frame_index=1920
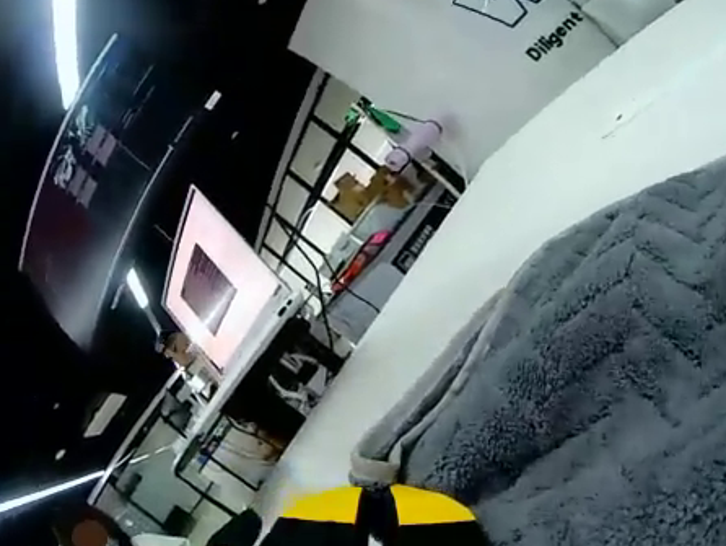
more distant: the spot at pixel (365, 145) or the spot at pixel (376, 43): the spot at pixel (365, 145)
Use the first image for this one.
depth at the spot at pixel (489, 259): 0.3 m
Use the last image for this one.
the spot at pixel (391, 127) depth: 2.3 m
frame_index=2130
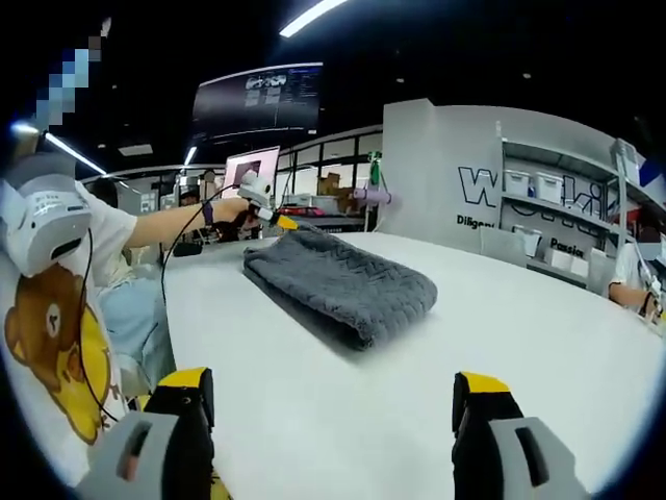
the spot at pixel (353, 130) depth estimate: 3.6 m
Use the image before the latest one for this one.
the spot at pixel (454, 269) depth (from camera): 0.4 m
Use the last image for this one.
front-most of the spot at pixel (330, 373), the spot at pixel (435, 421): the spot at pixel (435, 421)
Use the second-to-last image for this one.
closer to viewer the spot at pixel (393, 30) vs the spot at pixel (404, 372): the spot at pixel (404, 372)
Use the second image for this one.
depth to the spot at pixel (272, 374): 0.2 m
